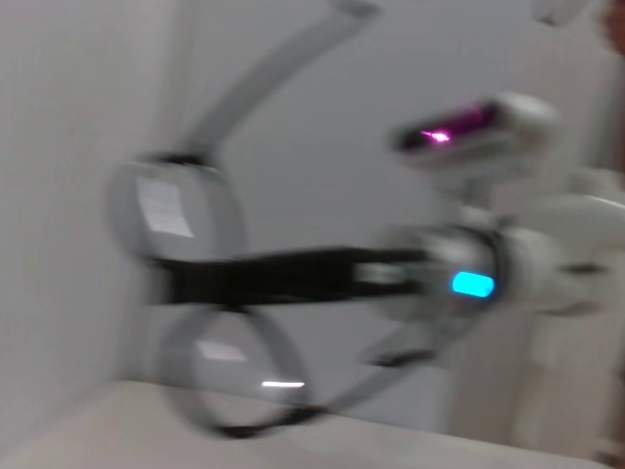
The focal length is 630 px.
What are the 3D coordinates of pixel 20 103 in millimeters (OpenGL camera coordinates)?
(-222, 100, -487)

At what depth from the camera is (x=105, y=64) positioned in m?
0.60

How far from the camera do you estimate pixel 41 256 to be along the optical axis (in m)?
0.55

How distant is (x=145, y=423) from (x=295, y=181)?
0.31 metres

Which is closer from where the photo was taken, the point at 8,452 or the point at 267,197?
the point at 8,452

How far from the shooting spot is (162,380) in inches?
31.29

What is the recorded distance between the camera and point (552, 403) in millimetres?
1603

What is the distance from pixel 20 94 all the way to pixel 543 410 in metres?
1.48

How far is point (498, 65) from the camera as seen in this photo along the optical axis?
67.5 cm

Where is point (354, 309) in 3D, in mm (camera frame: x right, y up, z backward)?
(49, -88, -736)

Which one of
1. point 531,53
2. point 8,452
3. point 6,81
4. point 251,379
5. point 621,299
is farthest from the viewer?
point 621,299

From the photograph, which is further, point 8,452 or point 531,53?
point 531,53

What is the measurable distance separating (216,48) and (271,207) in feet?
0.64

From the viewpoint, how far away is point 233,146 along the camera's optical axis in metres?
0.75

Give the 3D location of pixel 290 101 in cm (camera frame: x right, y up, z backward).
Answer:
(-2.6, 15.4, -73.0)

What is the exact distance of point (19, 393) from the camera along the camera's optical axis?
1.824 ft

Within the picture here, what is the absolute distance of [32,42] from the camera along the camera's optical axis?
1.600 feet

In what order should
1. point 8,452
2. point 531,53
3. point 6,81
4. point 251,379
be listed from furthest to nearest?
point 251,379 > point 531,53 > point 8,452 > point 6,81

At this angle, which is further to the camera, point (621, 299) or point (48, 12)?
point (621, 299)

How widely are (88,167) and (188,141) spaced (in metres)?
0.18

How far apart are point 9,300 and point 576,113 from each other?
1235mm

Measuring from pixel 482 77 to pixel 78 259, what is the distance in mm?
454

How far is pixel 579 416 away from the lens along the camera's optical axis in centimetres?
160.6
